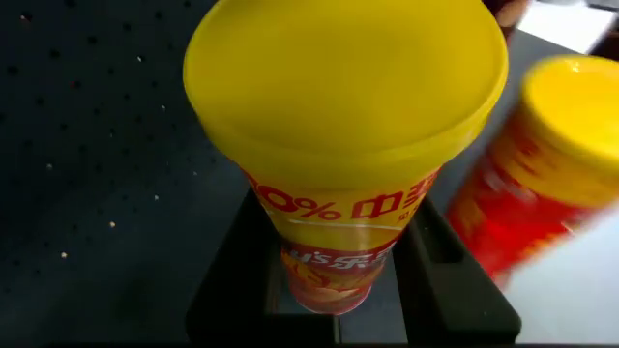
Depth check: which is nearer the camera, the spot at (607, 103) or the spot at (144, 169)?
Answer:
the spot at (607, 103)
Please tell me the depth of the spot at (565, 143) as seen from the camera. (Unit: cm)
Answer:
13.5 cm
How far does the spot at (553, 70) lie from the point of view of this shot in cm?
Answer:
14.5 cm
Find the depth of the spot at (601, 192). (Unit: cm)
Answer:
14.2 cm
So how far away from us is the spot at (67, 18) in this picture in cm?
Answer:
21.4 cm
Measure the spot at (607, 103) to the spot at (553, 70), straight line. (Unit: cm)
Answer:
2.6 cm
what depth is the spot at (454, 219) at
(Unit: cm)
Answer:
22.9 cm
